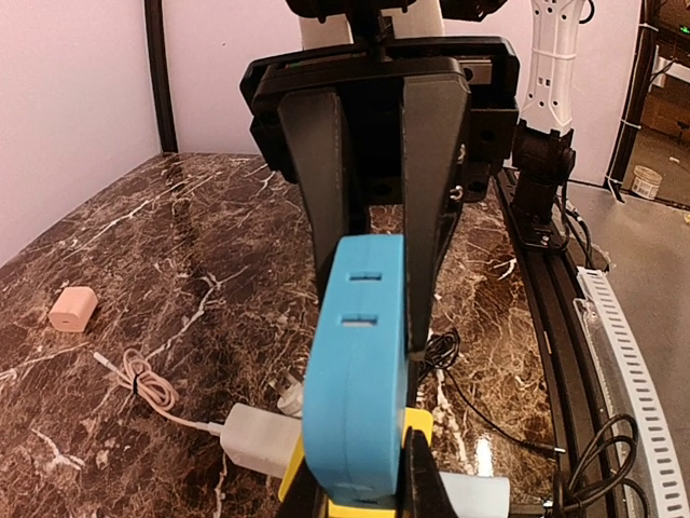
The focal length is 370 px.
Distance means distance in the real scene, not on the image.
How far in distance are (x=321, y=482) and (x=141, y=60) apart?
2.920 feet

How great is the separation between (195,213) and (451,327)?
0.384 meters

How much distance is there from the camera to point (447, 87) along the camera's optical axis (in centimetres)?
9.6

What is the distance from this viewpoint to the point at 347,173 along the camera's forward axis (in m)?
0.107

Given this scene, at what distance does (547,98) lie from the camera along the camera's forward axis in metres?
0.377

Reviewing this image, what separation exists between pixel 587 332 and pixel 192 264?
440mm

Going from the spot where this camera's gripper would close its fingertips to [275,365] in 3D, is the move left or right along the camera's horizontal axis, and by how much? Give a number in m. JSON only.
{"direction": "left", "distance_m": 0.053}

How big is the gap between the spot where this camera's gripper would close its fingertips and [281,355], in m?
0.221

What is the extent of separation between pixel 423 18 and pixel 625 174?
29.88 inches

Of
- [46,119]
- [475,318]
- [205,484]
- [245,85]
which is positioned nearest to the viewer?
[245,85]

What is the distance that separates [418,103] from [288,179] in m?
0.077

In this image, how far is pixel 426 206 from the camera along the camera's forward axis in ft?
0.303

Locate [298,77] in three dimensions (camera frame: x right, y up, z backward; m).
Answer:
(-0.013, 0.061, -0.112)

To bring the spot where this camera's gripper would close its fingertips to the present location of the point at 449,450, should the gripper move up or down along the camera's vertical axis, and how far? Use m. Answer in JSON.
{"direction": "down", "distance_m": 0.081}

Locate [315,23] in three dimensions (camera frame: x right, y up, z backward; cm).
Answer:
(-0.8, 8.6, -11.6)

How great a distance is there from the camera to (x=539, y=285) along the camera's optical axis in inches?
14.96

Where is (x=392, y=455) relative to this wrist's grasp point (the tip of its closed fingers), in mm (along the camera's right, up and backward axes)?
(8, 19, 33)

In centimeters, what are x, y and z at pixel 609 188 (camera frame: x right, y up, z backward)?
(57.5, 15.2, -62.0)

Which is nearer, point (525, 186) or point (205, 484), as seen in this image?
point (205, 484)

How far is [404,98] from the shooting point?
98 mm

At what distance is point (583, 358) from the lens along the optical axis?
11.45 inches

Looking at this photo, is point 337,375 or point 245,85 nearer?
point 337,375

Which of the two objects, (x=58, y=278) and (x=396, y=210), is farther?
(x=396, y=210)

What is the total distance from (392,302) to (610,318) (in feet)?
1.283

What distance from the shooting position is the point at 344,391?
6.1 centimetres

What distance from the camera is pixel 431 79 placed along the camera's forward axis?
9.8 centimetres

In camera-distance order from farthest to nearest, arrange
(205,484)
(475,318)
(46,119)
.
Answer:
(46,119)
(475,318)
(205,484)
